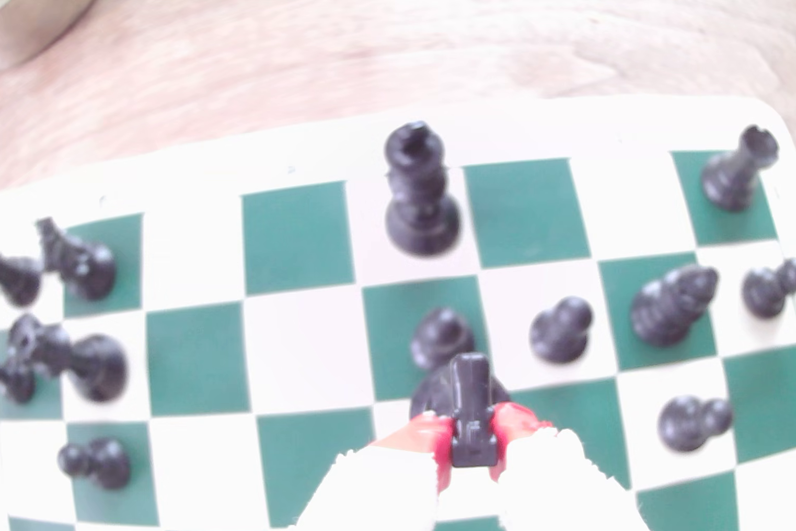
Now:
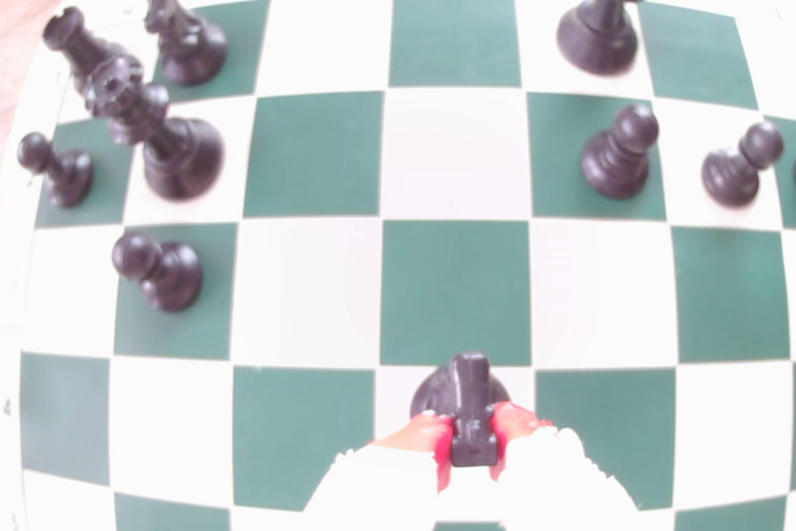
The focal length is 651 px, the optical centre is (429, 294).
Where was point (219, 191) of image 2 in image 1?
[130, 394]
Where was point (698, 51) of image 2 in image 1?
[530, 207]
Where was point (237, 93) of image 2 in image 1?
[129, 308]
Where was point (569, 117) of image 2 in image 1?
[400, 306]
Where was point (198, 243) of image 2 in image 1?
[122, 437]
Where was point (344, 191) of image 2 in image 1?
[224, 391]
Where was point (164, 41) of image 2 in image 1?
[61, 274]
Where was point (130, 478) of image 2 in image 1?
out of view
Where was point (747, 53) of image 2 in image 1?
[584, 195]
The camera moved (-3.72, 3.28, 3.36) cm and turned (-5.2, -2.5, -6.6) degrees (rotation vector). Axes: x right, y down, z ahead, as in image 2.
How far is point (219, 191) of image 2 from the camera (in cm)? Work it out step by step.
In image 1: (130, 394)
Lens distortion: too large to triangulate
Estimated depth: about 16.6 cm
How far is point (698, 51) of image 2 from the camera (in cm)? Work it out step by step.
In image 1: (530, 207)
Lens distortion: too large to triangulate
Estimated depth: about 17.1 cm
